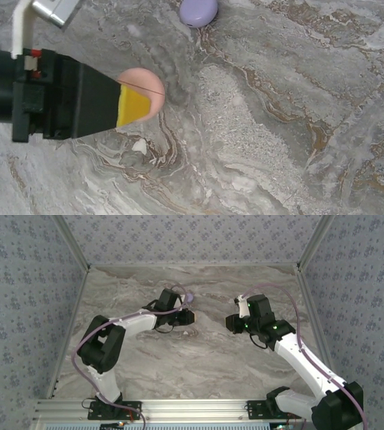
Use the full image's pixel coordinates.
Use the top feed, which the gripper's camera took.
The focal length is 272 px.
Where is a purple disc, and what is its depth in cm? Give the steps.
Location: (198, 8)
Opposite edges: (179, 8), (218, 8)
Apparent span = 218 - 179 = 39 px
Real span ~ 5.0 cm
Distance = focal length * real span / apparent span = 272 * 5.0 / 39 = 34.9 cm
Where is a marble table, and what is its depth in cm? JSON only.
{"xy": [294, 113], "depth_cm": 27.5}
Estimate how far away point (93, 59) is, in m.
0.399
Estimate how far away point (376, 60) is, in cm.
26.3
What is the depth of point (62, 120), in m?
0.206
